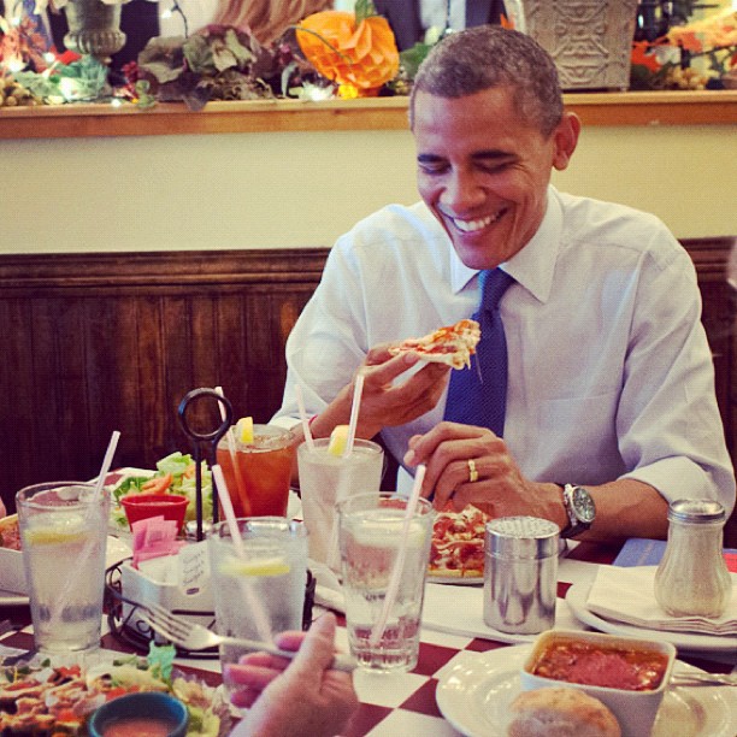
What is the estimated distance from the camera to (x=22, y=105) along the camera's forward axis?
3.28 metres

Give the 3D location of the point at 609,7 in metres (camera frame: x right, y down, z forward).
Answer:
(0.69, -1.03, 3.10)

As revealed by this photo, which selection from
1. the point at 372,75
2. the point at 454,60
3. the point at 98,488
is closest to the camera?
the point at 98,488

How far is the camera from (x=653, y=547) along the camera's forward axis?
1.66 m

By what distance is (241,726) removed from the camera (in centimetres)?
98

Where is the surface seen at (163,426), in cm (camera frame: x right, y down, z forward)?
(-63, 18, 337)

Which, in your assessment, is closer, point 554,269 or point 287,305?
point 554,269

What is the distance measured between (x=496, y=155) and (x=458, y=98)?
0.44 ft

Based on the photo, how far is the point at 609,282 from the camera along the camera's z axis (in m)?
2.26

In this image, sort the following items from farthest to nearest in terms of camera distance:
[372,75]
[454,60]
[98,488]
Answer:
[372,75], [454,60], [98,488]

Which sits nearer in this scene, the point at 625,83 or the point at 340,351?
the point at 340,351

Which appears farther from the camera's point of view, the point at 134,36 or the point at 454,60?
the point at 134,36

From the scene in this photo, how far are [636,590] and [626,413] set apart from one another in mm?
831

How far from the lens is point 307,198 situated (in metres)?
3.26

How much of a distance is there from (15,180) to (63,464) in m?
0.89

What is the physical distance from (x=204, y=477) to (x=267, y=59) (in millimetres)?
1752

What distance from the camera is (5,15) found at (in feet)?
11.2

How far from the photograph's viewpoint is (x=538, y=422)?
2256mm

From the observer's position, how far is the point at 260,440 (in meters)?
1.62

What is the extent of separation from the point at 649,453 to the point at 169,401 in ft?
5.71

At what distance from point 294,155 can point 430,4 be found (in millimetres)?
620

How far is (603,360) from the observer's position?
7.30 feet

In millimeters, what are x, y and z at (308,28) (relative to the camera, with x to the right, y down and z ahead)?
(-174, -993, 3180)
